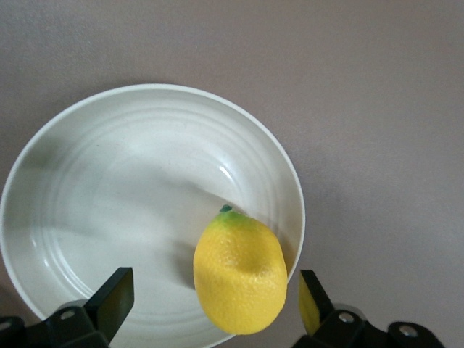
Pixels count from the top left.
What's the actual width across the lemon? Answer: 6.5 centimeters
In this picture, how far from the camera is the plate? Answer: 18.8 centimeters
